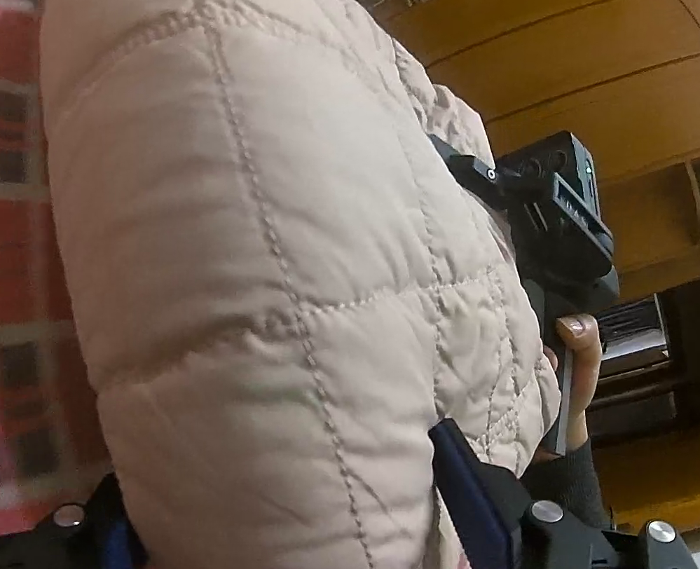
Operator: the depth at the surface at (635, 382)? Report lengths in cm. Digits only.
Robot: 295.5
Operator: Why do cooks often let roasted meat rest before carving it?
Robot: Resting helps the meat hold on to its juices when it is cut.
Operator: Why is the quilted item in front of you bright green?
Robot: It isn't bright green; the quilted item is a pale beige-pink.
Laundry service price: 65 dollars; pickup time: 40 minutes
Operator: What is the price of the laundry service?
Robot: 65 dollars
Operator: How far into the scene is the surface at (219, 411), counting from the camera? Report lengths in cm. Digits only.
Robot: 6.7
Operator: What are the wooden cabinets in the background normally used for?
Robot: Storing things
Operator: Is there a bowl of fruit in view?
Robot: No, there isn't.
